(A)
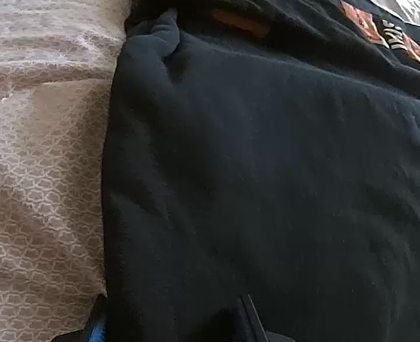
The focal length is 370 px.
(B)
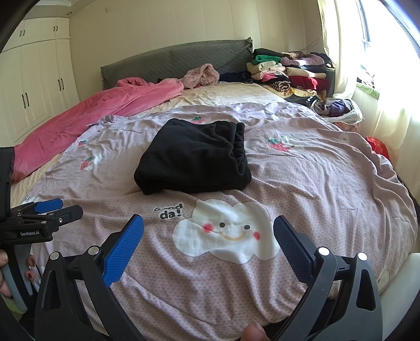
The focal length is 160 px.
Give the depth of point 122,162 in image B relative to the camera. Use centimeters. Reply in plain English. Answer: It's roughly 38.3 cm from the lens.
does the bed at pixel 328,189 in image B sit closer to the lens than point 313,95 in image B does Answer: yep
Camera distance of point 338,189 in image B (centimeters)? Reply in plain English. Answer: 22.7 cm.
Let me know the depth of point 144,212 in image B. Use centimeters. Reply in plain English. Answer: 23.1 cm from the camera.
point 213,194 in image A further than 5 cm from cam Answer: yep
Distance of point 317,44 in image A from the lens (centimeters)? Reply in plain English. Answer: That's 24.5 cm.
